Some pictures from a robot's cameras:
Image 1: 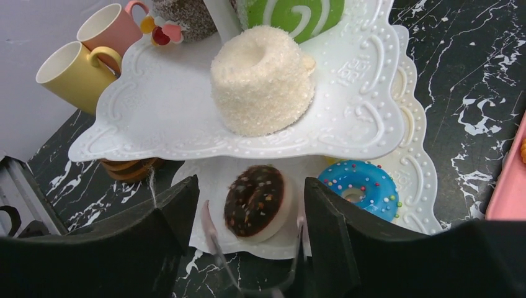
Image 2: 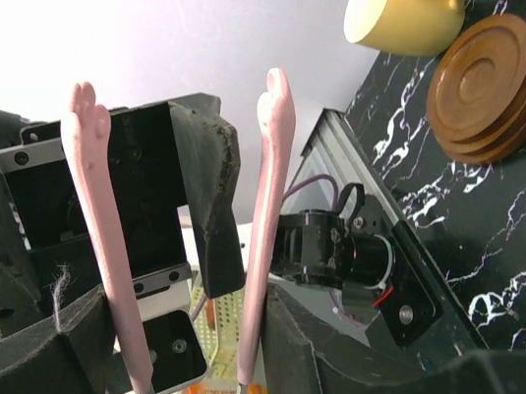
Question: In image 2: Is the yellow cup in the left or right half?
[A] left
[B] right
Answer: [B]

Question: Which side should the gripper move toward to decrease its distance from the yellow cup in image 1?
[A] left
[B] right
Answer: [A]

